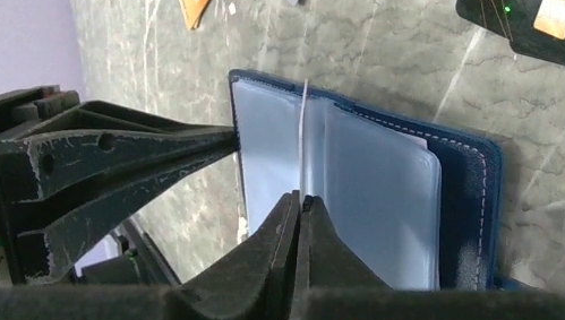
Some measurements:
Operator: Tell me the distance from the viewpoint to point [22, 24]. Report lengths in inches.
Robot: 26.9 in
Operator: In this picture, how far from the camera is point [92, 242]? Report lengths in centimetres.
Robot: 20.9 cm
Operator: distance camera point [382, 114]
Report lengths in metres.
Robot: 0.158 m
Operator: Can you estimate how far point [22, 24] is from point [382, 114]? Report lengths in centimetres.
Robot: 67.1 cm
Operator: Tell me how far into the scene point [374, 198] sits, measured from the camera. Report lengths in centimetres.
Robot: 16.0 cm
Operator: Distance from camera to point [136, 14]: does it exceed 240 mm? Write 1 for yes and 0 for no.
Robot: 1
